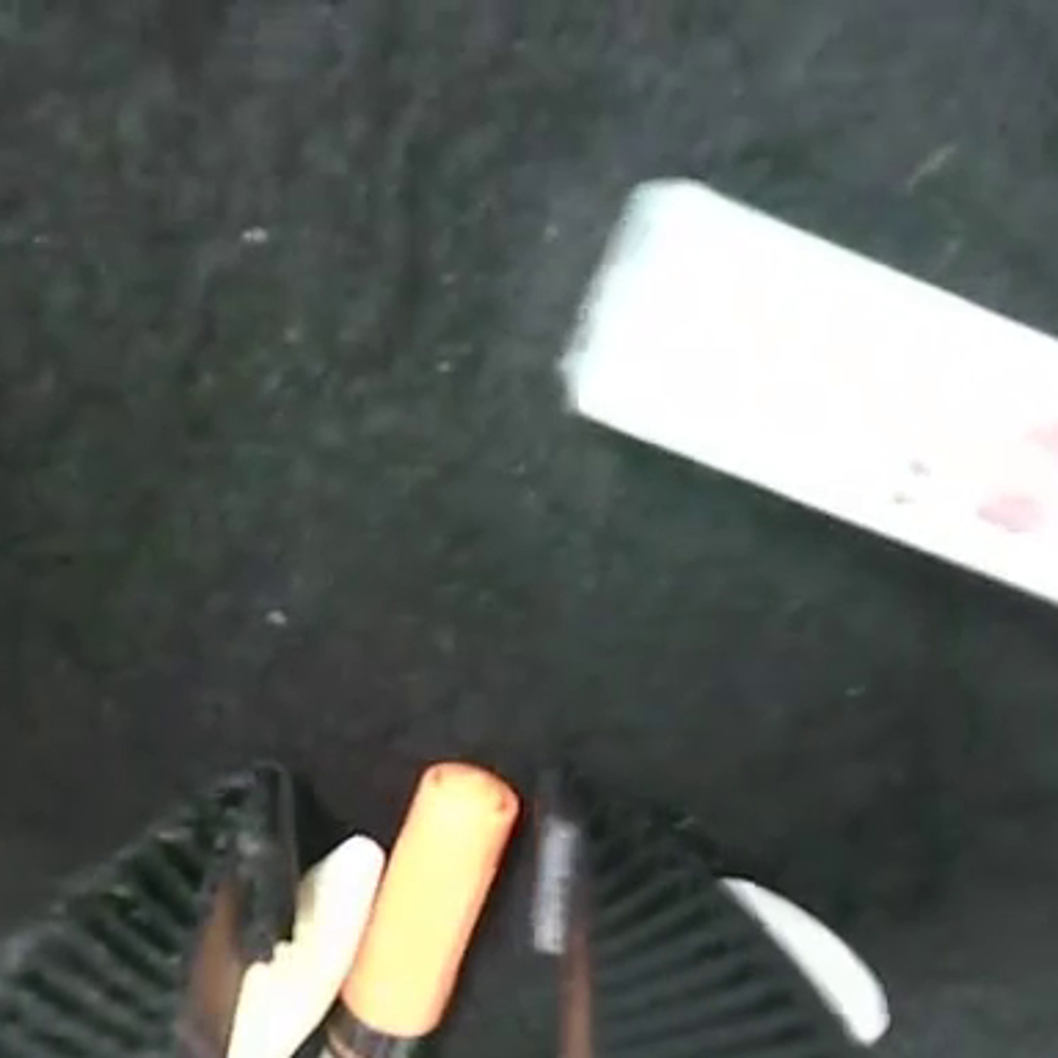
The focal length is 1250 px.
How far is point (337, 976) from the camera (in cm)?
13.1
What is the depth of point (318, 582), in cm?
12.2
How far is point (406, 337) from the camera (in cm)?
11.2
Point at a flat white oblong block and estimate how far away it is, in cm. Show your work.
Position in the image: (927, 431)
Edge pixels: (912, 546), (1003, 319)
Size in the image = √((1003 - 912)² + (546 - 319)²) = 245 px
Real size ≈ 1.9 cm
Distance from the camera = focal length × real size / size in the image = 1250 × 1.9 / 245 = 9.7 cm
